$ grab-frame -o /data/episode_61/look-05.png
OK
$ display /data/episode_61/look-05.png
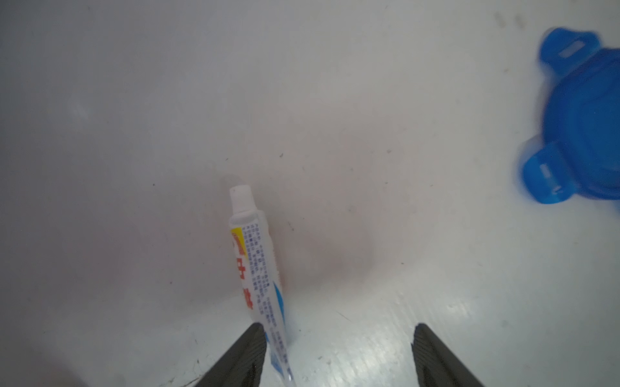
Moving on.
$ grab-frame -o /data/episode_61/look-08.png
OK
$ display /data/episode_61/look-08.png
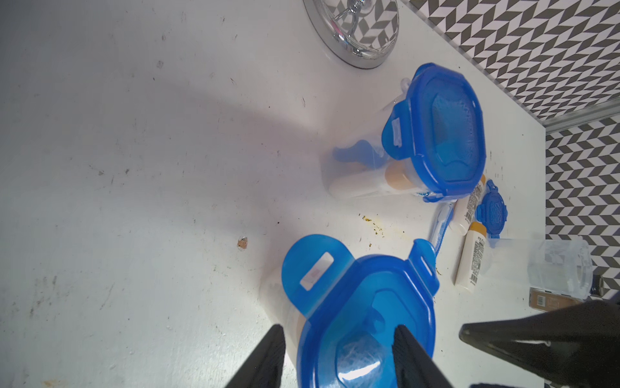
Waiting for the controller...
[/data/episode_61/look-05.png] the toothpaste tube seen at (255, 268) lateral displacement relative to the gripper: Left by 3.7 cm.
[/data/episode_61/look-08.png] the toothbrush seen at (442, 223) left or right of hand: Right.
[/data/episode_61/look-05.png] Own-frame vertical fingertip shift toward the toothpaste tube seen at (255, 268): Up.
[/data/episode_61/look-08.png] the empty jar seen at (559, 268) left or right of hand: Right.
